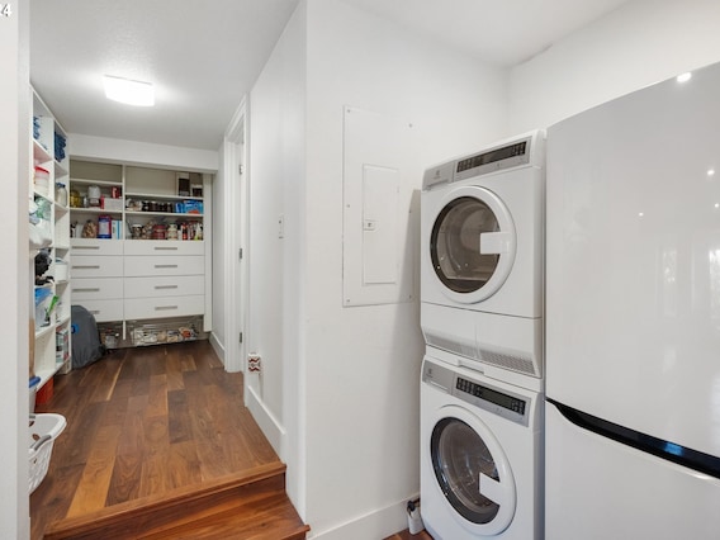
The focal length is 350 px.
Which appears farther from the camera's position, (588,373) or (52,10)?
(52,10)

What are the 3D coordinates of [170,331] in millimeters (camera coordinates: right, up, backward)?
(-2362, -767, -4354)

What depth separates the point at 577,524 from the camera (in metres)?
1.02

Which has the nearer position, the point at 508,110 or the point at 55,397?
the point at 508,110

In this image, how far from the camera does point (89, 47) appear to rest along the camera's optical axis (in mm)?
1954

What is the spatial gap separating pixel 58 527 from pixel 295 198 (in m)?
1.62

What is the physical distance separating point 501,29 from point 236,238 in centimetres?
248

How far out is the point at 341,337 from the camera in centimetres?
157

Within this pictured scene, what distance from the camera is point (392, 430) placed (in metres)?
1.70

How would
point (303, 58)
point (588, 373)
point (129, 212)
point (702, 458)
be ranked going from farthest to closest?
point (129, 212)
point (303, 58)
point (588, 373)
point (702, 458)

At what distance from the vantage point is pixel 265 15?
5.45ft

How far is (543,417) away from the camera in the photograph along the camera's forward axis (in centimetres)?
117

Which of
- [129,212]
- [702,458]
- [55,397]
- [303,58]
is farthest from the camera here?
[129,212]

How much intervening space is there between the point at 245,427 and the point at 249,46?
2.24 metres

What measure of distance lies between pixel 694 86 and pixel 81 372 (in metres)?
4.35

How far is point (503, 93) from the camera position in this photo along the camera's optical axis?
214 centimetres

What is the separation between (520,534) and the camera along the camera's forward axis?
1166mm

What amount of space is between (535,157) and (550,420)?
0.86 metres

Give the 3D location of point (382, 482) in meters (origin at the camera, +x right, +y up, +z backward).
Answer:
(0.10, -1.01, -1.67)

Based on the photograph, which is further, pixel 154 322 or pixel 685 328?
pixel 154 322

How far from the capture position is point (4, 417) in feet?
3.37

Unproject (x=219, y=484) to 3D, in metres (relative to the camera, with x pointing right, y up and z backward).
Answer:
(-0.66, -1.01, -1.63)

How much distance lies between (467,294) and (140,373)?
318cm
